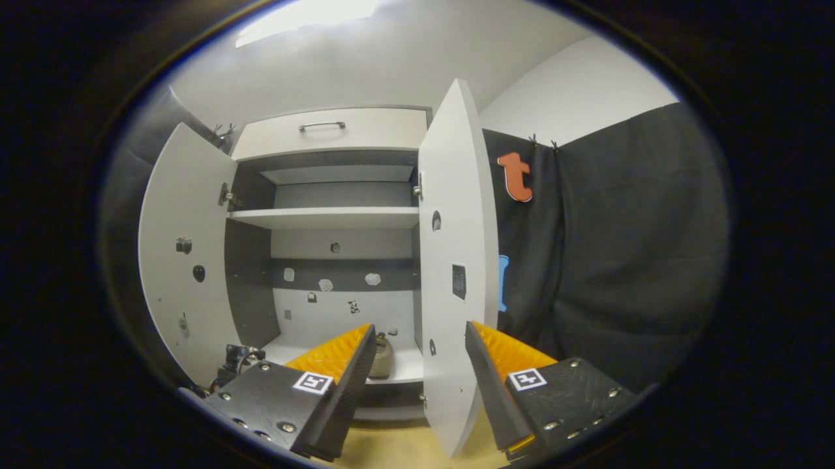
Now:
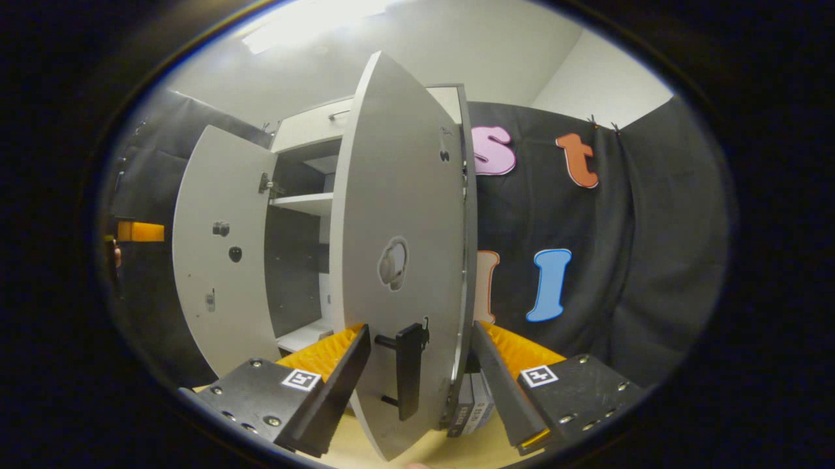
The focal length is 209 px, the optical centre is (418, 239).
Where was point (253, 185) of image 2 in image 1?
[214, 197]
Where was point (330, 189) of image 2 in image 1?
[287, 202]
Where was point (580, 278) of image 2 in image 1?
[518, 279]
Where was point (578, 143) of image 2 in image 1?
[518, 161]
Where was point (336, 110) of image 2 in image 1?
[308, 121]
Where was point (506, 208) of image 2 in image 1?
hidden
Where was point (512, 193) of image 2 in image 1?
hidden
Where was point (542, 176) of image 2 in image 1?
hidden
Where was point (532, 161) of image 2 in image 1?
hidden
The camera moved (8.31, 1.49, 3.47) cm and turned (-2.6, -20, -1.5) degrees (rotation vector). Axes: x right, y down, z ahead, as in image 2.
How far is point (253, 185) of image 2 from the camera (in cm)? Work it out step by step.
Same point in image 1: (214, 197)
Lens distortion: too large to triangulate
Estimated depth: about 38.3 cm
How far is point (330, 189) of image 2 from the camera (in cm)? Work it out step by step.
Same point in image 1: (287, 202)
Lens distortion: too large to triangulate
Estimated depth: about 71.7 cm
